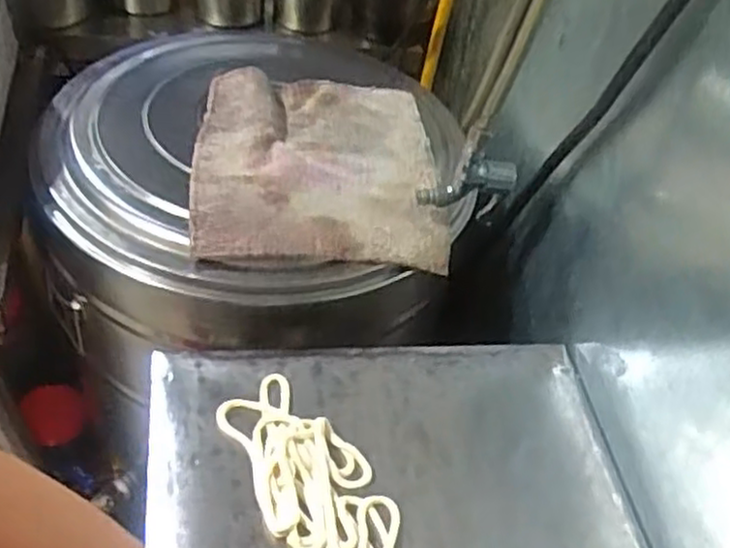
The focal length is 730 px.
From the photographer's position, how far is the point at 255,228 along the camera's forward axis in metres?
0.693

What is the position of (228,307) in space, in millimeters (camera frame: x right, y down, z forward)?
(-127, 34, 672)

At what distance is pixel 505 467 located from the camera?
59.9 cm

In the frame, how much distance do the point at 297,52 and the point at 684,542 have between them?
72.3cm

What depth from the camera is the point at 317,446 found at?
586mm

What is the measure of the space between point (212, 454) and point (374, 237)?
265mm

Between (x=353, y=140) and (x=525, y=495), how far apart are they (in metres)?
0.417

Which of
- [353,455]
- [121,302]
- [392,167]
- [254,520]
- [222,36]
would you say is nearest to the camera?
[254,520]

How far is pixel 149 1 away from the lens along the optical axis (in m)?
1.087

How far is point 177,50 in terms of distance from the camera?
0.965 m

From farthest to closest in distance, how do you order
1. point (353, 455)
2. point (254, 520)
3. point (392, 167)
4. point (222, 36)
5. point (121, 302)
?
point (222, 36) → point (392, 167) → point (121, 302) → point (353, 455) → point (254, 520)

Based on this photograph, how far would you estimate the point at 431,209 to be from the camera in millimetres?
748

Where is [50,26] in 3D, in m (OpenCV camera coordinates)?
(-0.449, -0.345, 1.069)

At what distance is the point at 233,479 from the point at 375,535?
12.0 centimetres

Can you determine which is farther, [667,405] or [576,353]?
[576,353]

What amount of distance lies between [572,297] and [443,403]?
0.189m

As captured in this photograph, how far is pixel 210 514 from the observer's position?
1.764 feet

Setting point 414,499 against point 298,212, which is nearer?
point 414,499

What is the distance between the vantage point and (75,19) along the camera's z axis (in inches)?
42.03

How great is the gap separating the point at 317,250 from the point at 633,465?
342mm

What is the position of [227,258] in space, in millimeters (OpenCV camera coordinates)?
(-130, -11, 684)

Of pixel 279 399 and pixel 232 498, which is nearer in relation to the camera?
pixel 232 498

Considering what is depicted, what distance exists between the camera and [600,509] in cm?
59.2
